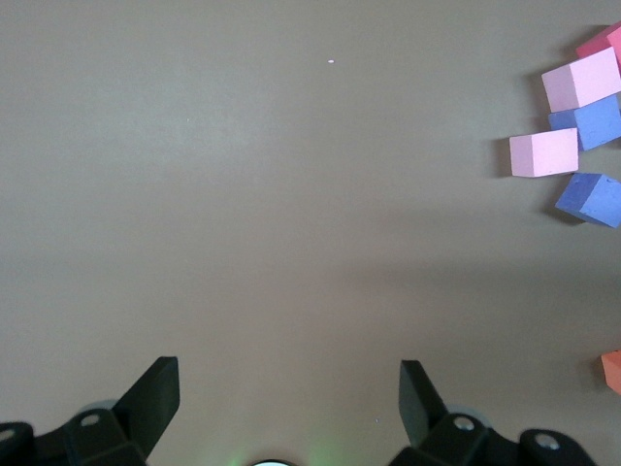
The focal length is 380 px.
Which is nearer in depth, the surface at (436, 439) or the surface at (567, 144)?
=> the surface at (436, 439)
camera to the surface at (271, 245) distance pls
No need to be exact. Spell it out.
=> six hundred seventeen millimetres
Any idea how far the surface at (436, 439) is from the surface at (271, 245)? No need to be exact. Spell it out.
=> five hundred twenty-eight millimetres
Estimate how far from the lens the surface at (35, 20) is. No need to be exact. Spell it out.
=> five hundred fifty-two millimetres
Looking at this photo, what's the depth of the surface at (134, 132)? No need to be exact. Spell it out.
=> five hundred eighty-two millimetres
